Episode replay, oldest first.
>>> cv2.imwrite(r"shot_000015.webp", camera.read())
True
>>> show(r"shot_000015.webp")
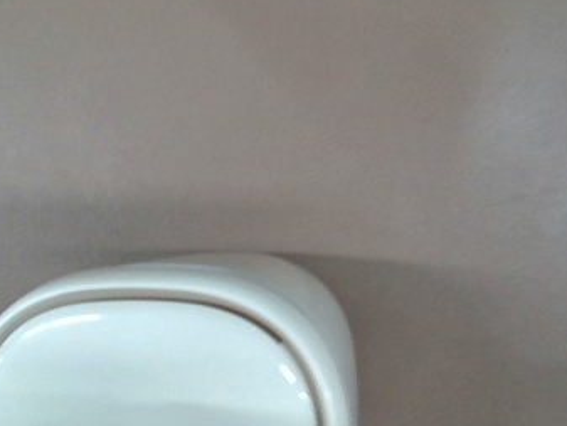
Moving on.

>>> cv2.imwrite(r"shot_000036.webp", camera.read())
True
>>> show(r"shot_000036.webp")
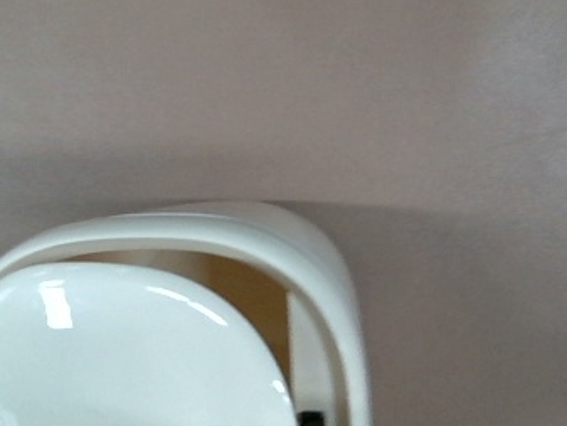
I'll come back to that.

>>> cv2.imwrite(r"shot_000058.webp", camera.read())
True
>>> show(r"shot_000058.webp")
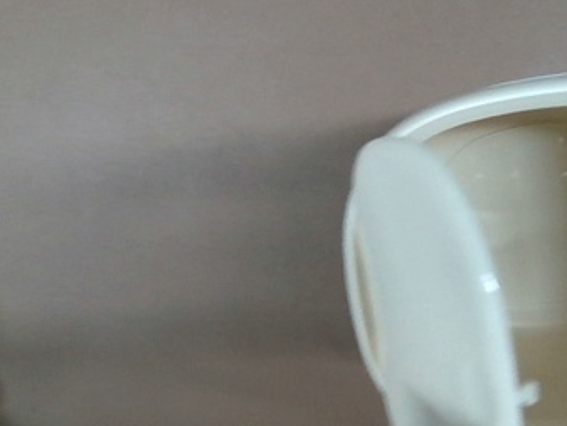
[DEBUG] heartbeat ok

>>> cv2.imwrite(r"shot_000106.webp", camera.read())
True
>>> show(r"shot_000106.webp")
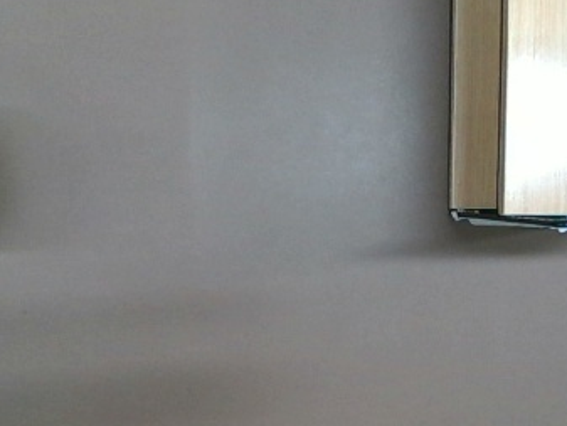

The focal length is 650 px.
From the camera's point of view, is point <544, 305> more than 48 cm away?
Yes.

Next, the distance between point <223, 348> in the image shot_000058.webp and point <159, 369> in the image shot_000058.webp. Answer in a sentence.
I get 5.4 cm.

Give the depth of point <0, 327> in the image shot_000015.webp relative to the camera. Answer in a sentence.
It's 21.5 cm away.

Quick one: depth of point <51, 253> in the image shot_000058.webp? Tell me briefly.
Close to 46.0 cm.

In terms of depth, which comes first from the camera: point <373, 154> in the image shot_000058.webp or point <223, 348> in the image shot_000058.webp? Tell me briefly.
Point <373, 154> in the image shot_000058.webp, it seems.

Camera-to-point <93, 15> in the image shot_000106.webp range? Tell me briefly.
About 63.5 cm from the camera.

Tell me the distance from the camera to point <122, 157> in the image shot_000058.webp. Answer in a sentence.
I'd say 42.6 cm.

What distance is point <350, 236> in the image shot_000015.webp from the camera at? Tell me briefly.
About 33.1 cm.

